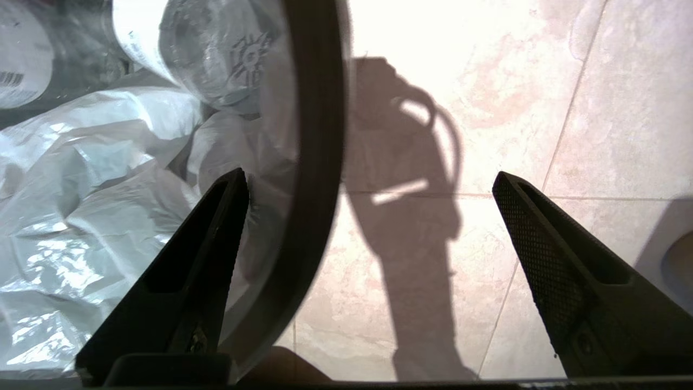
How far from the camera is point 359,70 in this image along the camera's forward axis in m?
0.350

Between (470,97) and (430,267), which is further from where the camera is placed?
(430,267)

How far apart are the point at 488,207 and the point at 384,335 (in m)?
0.247

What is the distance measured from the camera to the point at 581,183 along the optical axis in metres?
0.424

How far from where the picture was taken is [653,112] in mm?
385

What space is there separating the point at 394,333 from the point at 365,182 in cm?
25.8

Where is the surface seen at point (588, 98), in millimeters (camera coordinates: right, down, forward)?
(260, -106, 374)

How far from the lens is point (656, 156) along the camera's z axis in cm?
41.2

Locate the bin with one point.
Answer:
[317,136]

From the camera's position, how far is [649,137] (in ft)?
1.311

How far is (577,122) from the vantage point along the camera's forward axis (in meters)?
0.386

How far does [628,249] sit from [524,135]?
254 mm

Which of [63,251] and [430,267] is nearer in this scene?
[63,251]

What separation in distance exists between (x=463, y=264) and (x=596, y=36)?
0.971ft

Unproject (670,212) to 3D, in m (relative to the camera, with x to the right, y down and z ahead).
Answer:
(0.424, 0.021, 0.453)

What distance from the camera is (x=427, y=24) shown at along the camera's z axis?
1.085 ft

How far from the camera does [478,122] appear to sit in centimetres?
38.1

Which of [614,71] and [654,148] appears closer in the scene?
[614,71]
